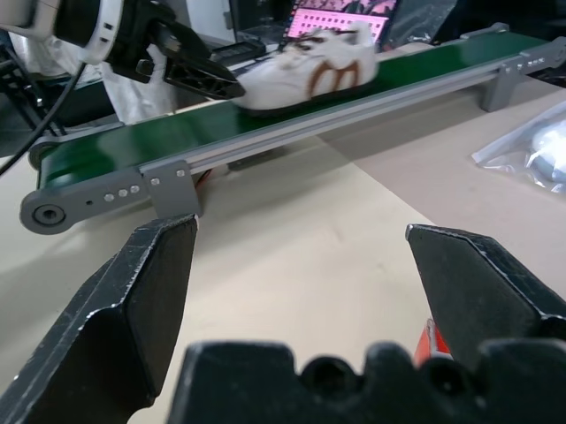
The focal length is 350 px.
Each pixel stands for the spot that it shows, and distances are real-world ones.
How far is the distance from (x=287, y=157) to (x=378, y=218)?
0.448ft

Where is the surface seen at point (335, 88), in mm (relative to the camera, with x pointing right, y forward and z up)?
(57, 362, 126)

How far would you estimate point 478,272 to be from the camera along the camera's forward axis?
0.238ft

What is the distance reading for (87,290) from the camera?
0.06 m

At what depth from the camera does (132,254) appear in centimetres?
6.8

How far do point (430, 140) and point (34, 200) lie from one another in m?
0.41

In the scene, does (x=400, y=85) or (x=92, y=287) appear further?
(x=400, y=85)

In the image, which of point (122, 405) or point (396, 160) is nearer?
point (122, 405)

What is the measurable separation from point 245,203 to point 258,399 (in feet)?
1.04

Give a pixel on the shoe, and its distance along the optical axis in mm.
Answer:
[305, 71], 334 mm

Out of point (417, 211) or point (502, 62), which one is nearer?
point (417, 211)

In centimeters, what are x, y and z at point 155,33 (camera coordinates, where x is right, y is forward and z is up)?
(-9.6, 26.6, 13.6)

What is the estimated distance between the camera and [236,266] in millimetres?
294

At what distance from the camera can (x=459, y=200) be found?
13.07 inches

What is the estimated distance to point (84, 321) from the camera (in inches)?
2.22

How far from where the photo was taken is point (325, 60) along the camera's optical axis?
338mm

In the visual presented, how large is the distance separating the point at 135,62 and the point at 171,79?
0.03 metres

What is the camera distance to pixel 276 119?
1.132 ft
